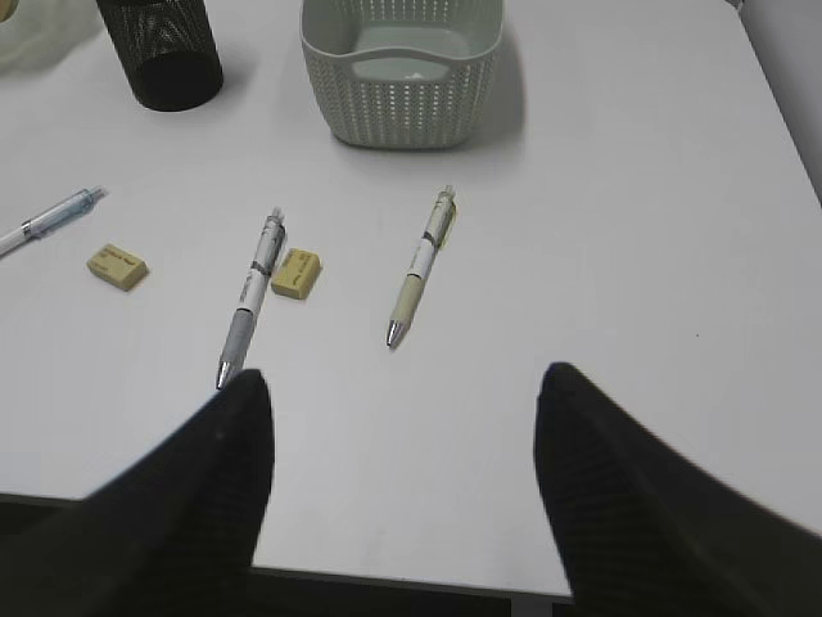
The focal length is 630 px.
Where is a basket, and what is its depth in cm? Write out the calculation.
Position in the image: (401, 70)
Edge pixels: (310, 74), (492, 74)
Size in pixels = 492 - 310 = 182 px
Actual size ≈ 13.1 cm
Depth = focal length · actual size / size in pixels = 630 · 13.1 / 182 = 45.3 cm
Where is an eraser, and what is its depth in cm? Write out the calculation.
Position in the image: (112, 264)
Edge pixels: (96, 254), (140, 279)
Size in pixels = √((140 - 96)² + (279 - 254)²) = 51 px
Actual size ≈ 3.3 cm
Depth = focal length · actual size / size in pixels = 630 · 3.3 / 51 = 40.8 cm
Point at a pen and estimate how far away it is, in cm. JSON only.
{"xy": [443, 212], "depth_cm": 44.8}
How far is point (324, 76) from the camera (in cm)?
45.0
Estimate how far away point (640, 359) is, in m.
0.387
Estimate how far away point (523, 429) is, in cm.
35.8
